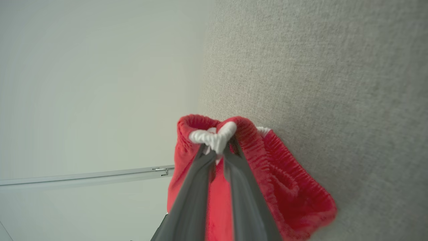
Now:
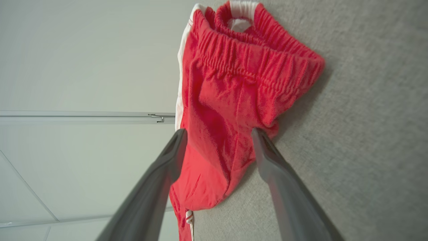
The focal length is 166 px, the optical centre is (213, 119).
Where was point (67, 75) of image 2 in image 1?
[75, 146]
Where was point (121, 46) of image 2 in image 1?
[127, 113]
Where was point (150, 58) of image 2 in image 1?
[154, 120]
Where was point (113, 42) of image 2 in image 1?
[120, 111]
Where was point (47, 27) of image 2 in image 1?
[58, 106]
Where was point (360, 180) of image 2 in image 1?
out of view
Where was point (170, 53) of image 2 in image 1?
[172, 114]
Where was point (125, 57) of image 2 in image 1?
[130, 123]
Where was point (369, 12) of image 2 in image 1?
[353, 158]
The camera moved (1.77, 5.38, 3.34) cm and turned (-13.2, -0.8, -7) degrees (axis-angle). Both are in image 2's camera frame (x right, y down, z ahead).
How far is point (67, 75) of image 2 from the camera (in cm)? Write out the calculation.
Same point in image 1: (75, 146)
Lens distortion: too large to triangulate
Depth: about 58.0 cm
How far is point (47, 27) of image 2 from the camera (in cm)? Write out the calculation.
Same point in image 1: (58, 106)
Lens distortion: too large to triangulate
Depth: about 48.1 cm
